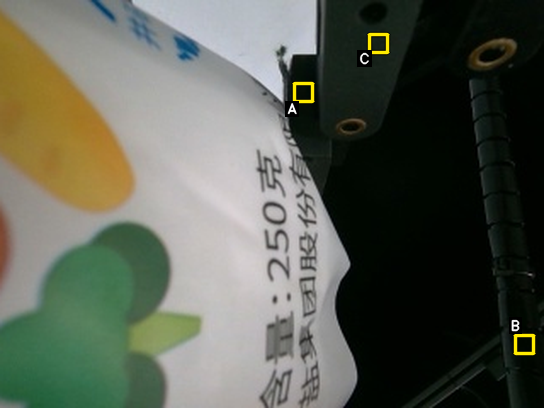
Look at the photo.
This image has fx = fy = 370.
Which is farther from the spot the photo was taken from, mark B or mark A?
Mark B.

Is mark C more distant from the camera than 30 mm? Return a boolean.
True

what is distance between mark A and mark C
30 mm.

